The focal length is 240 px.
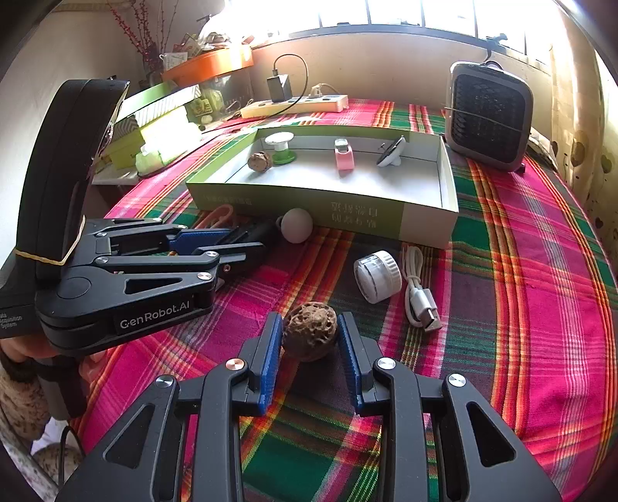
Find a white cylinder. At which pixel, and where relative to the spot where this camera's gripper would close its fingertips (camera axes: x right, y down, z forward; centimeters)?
[377, 276], offset (3.6, -2.7, -0.5)

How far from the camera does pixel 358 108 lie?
43.1 centimetres

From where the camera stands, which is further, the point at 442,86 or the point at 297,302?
the point at 442,86

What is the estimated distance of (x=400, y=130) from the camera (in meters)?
0.226

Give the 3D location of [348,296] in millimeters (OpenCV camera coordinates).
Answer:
(26, 23, 146)

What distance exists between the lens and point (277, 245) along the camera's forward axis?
0.184 meters

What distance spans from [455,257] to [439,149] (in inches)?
5.67

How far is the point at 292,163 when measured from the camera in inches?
10.67

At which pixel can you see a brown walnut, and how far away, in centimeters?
(309, 332), 10.4 centimeters

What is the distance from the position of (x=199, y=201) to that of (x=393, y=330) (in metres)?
0.214

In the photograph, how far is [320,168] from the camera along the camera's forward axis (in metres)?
0.251

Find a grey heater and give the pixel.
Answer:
[489,116]

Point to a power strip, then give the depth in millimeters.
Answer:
(314, 105), 422 millimeters

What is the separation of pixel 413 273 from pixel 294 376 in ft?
0.309

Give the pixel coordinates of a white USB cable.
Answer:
(419, 297)

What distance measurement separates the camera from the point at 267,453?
89 mm

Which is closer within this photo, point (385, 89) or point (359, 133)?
point (359, 133)

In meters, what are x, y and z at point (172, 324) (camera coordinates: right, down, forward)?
(-0.059, 0.028, 0.089)

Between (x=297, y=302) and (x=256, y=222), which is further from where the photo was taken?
(x=256, y=222)

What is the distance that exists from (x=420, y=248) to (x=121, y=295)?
179mm

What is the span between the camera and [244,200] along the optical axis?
0.647 feet

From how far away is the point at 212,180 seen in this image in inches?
9.56
